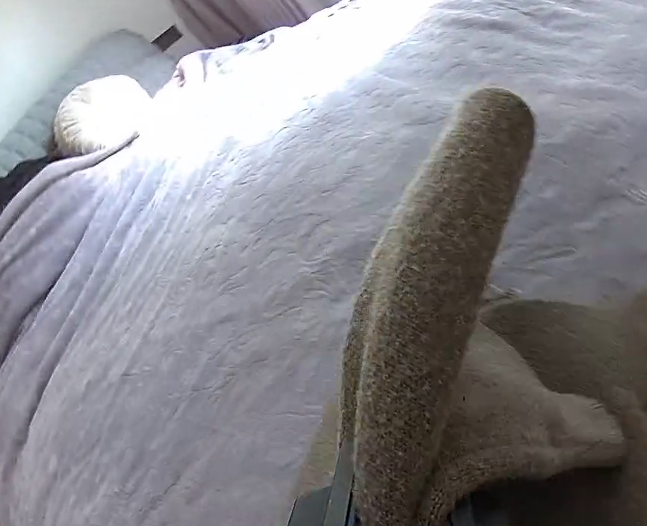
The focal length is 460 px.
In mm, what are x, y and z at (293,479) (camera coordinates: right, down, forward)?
(-25, 152, 300)

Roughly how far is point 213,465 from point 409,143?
1.200 feet

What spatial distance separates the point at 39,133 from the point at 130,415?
135.5 cm

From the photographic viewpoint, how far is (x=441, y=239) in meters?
0.089

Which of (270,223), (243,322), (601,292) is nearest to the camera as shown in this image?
(601,292)

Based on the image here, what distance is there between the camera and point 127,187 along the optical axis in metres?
1.187

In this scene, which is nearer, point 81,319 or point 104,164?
point 81,319

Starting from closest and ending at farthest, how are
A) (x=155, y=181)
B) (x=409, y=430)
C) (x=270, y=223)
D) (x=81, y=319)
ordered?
(x=409, y=430), (x=270, y=223), (x=81, y=319), (x=155, y=181)

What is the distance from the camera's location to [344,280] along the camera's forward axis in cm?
40.5

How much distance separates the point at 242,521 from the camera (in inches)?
11.97

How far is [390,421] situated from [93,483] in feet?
1.871

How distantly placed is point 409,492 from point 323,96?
0.773 m

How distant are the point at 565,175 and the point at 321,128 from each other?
17.00 inches

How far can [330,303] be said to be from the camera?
0.400 metres

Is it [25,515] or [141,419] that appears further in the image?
[25,515]

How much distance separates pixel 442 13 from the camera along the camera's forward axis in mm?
695

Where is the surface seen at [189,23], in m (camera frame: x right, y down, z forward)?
(-0.770, -1.328, 2.210)

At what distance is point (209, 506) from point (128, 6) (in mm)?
2411

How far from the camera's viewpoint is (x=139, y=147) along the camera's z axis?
52.41 inches

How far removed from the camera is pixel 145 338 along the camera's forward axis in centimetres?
62.2

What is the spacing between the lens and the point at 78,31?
174.0 cm

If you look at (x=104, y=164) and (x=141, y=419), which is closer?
(x=141, y=419)

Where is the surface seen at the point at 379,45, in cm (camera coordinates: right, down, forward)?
(8.9, -41.3, 79.1)
